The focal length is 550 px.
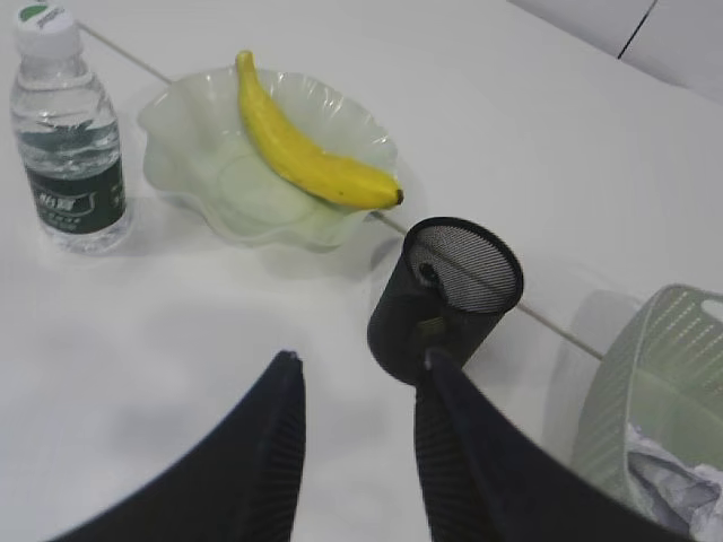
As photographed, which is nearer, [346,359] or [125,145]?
[346,359]

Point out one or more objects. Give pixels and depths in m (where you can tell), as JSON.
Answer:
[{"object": "banana", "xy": [306, 148], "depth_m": 0.500}, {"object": "black mesh pen holder", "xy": [446, 296]}]

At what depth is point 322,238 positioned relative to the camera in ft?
1.526

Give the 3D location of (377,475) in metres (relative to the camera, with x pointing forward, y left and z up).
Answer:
(0.360, -0.009, -0.147)

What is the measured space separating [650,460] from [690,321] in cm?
12.6

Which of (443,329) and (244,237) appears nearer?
(443,329)

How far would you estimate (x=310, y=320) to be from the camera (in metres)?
0.426

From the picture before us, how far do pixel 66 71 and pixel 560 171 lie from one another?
50.8 cm

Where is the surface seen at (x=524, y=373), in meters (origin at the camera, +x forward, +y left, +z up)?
(0.442, -0.128, -0.098)

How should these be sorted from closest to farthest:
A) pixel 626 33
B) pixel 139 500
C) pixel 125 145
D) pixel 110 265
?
pixel 139 500 < pixel 110 265 < pixel 125 145 < pixel 626 33

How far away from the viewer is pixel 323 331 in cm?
42.2

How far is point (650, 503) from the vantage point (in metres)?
0.356

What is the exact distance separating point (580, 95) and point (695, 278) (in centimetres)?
31.4

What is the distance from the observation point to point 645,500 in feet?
1.169

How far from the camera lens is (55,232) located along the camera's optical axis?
1.302ft

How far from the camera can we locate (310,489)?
346mm

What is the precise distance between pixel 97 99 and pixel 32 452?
0.213 m

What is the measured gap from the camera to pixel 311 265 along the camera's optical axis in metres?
0.461
